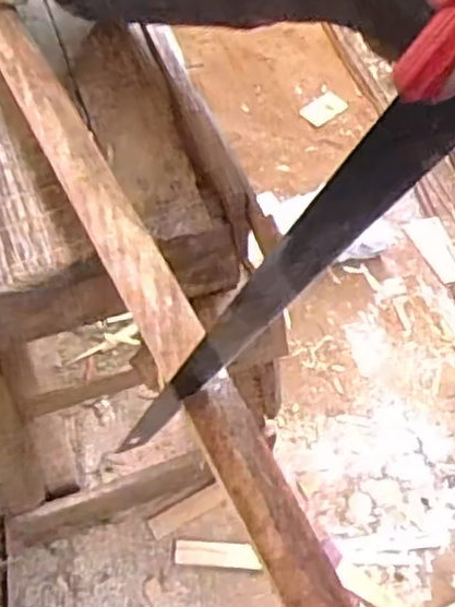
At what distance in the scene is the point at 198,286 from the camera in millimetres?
687

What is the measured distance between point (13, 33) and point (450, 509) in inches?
36.00

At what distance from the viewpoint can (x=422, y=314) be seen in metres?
1.325

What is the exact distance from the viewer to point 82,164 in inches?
23.76

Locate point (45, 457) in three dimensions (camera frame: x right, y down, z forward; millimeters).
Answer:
(-263, 223, 1063)

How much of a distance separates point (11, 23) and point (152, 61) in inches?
5.37

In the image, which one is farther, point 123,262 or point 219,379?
point 123,262

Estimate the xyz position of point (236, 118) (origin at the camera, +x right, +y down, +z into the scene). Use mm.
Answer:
(19, -388, 1514)

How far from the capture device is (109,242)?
564 millimetres

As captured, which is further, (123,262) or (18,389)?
(18,389)

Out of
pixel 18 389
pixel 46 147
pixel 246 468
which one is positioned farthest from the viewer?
pixel 18 389

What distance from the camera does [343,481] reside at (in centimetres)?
115.9

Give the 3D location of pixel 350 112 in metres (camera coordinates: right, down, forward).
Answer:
(0.264, -0.407, 1.528)

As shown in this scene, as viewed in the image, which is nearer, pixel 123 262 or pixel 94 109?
pixel 123 262

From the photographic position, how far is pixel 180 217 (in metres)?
0.611

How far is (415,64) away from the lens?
0.944 ft

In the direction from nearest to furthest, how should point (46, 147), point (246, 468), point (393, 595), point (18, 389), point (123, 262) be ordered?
point (246, 468)
point (123, 262)
point (46, 147)
point (18, 389)
point (393, 595)

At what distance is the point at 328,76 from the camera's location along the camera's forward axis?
154.8cm

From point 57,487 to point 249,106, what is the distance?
87.8cm

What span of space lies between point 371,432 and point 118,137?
0.738 m

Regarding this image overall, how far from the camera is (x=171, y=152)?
65.8 cm

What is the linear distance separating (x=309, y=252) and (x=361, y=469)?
0.404m

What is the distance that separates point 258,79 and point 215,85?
0.094 metres
